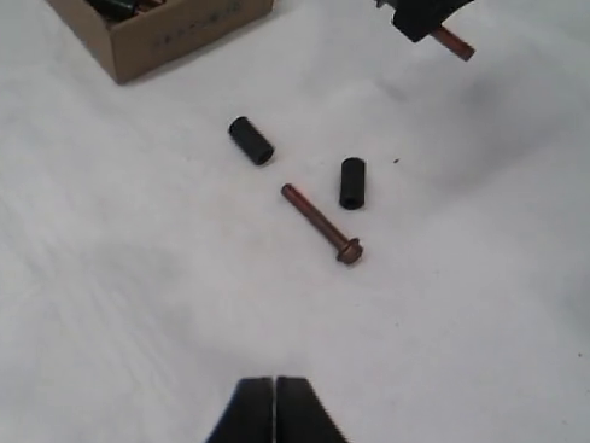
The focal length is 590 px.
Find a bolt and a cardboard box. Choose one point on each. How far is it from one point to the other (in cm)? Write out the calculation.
Bolt: at (351, 250), depth ≈ 39.4 cm
Cardboard box: at (130, 47), depth ≈ 43.0 cm
Difference across the image ≈ 21.2 cm
Depth difference = 43.0 − 39.4 = 3.6 cm
Distance = √(difference across the image² + depth difference²) = √(21.2² + 3.6²) = 21.5 cm
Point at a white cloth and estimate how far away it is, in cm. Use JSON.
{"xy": [93, 264], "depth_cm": 38.8}
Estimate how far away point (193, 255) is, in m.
0.398
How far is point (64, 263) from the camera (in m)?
0.386
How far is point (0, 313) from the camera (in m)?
0.368
